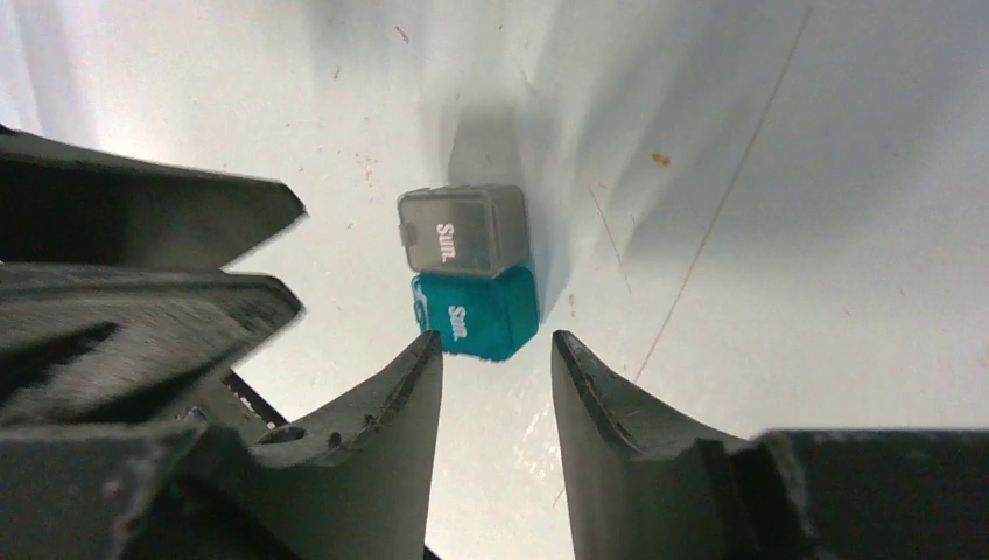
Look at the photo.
(1) How far in front of the tool tip does the tiny teal container near (482,312) sit along the gripper's axis, ignoring sideways offset, in mm?
Solution: 16 mm
